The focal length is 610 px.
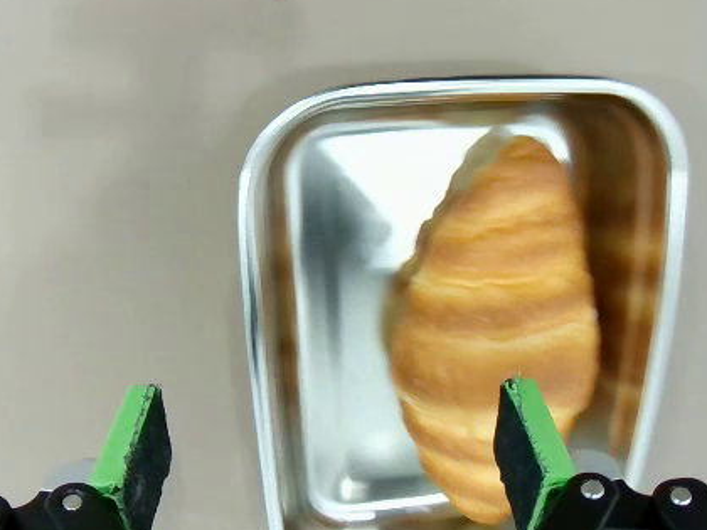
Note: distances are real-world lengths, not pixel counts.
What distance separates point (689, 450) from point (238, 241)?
23.7 cm

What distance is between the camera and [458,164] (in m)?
0.206

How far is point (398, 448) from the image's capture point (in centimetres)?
24.0

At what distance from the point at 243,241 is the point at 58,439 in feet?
0.393

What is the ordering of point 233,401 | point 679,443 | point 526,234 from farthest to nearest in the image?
point 679,443, point 233,401, point 526,234

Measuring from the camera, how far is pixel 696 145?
0.215m

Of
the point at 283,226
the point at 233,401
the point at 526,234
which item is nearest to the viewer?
the point at 526,234

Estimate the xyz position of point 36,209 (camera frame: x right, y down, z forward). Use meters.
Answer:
(-0.113, -0.019, 0.197)

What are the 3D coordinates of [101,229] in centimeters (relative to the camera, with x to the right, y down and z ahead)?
(-8.8, -1.2, 20.2)

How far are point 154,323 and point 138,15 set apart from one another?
0.358 feet

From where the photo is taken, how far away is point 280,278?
209 millimetres

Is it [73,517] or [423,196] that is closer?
[73,517]

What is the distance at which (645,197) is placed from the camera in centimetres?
17.5

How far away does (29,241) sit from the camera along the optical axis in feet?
0.657

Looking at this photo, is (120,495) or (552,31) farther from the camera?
(552,31)

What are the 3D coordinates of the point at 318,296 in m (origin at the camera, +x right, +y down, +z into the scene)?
(-0.012, 0.011, 0.216)

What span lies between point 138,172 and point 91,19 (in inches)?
2.18

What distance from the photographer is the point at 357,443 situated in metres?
0.237

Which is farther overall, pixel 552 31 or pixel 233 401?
pixel 233 401

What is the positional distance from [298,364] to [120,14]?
0.138 meters

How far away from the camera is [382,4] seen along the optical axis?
188 millimetres

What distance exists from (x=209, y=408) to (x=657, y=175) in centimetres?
17.8

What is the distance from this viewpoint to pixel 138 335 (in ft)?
0.706
